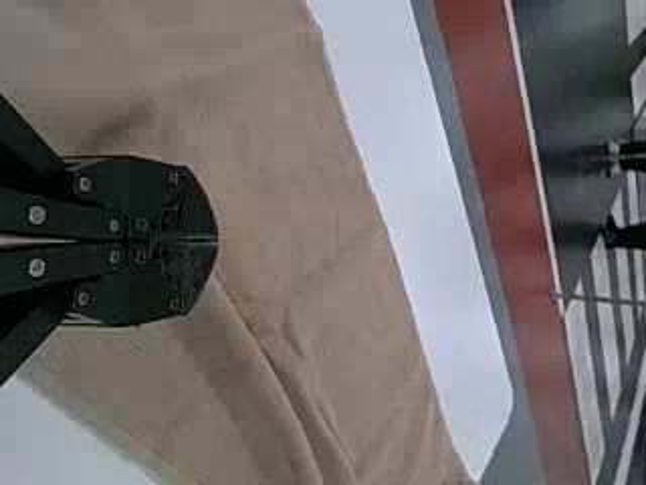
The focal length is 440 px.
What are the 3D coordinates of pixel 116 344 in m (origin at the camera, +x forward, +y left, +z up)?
(0.275, 0.124, -0.061)

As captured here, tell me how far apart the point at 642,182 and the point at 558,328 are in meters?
3.85

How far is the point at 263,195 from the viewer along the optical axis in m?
0.34

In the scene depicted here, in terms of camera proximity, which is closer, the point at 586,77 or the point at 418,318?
the point at 418,318

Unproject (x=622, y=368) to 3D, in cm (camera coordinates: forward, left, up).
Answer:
(495.7, -363.7, -153.6)

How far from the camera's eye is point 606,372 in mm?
4437

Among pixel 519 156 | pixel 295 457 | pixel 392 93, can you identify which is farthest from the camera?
pixel 519 156

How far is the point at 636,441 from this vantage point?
225.64 inches

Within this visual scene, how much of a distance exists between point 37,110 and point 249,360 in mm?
193

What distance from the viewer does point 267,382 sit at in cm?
31.9

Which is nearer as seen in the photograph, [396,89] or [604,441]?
[396,89]

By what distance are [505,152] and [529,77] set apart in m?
0.69

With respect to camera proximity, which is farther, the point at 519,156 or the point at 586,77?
the point at 586,77

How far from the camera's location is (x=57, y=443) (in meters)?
0.26

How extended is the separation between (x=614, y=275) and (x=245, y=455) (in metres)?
5.47

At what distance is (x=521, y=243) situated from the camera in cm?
274.9

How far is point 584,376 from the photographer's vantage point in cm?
385.0

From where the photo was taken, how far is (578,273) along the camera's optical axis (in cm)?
368.9

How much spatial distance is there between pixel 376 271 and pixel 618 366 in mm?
5781

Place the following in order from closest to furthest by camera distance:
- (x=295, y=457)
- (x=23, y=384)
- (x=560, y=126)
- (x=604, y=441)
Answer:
(x=23, y=384) < (x=295, y=457) < (x=560, y=126) < (x=604, y=441)

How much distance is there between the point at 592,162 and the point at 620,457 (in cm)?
369.1

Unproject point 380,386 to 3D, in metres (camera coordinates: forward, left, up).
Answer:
(0.442, -0.059, -0.147)

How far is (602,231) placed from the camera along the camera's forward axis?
4.25 metres
